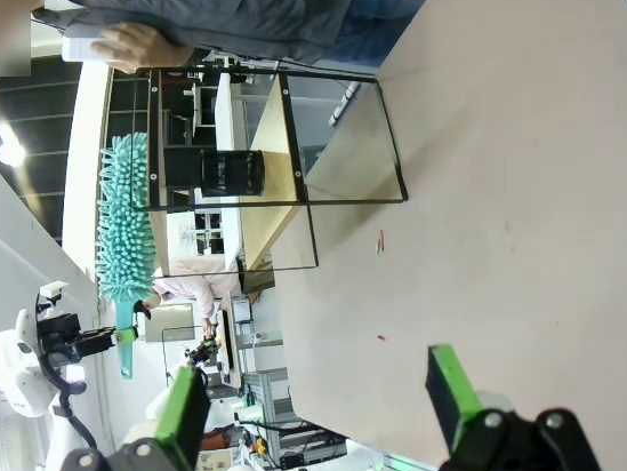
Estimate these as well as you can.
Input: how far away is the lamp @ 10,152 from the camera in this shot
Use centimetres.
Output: About 373.5 centimetres.
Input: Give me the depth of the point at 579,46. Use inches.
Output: About 10.7 inches.
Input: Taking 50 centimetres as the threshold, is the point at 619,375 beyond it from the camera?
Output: No.
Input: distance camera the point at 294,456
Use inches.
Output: About 88.0 inches.
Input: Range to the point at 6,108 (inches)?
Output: About 188.4 inches.
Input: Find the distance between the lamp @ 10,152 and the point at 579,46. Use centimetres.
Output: About 511.4 centimetres.
